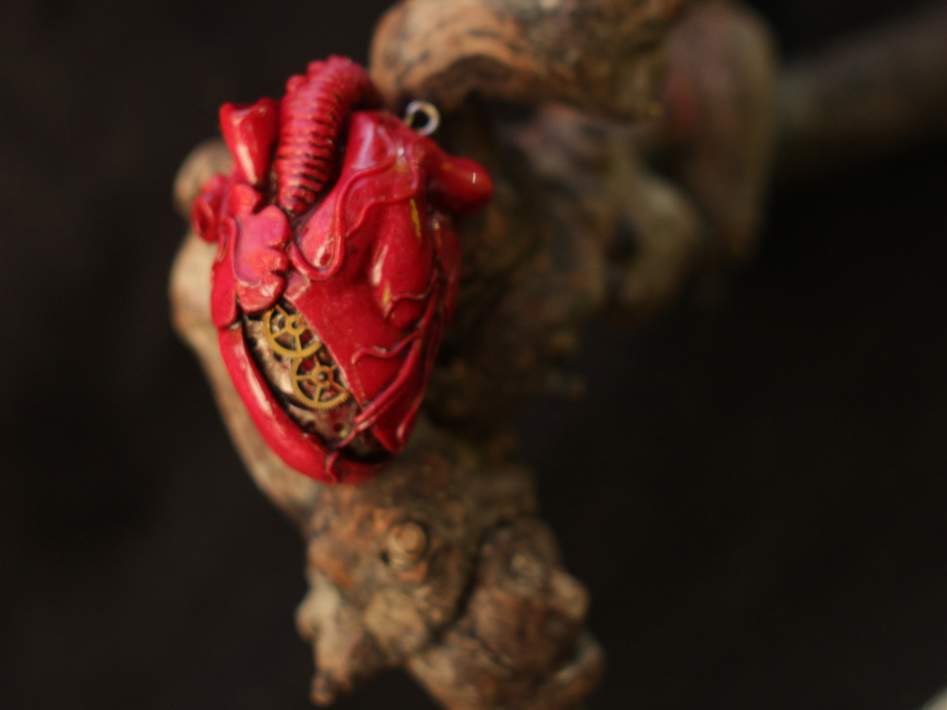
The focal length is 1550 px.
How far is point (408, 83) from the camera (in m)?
0.179
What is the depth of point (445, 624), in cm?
17.8
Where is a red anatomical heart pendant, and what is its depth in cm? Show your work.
Location: (334, 265)
Edges: (334, 57), (334, 481)
Apparent size = 481 - 57 = 424 px
Real size ~ 4.3 cm
Distance from the camera = focal length * real size / apparent size = 1550 * 4.3 / 424 = 15.7 cm
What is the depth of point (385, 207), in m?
0.157
